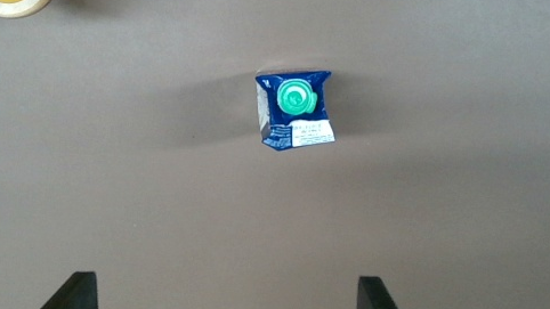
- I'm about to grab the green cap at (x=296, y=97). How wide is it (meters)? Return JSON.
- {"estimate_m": 0.035}
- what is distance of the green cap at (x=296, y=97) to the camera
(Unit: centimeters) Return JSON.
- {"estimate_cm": 40.3}
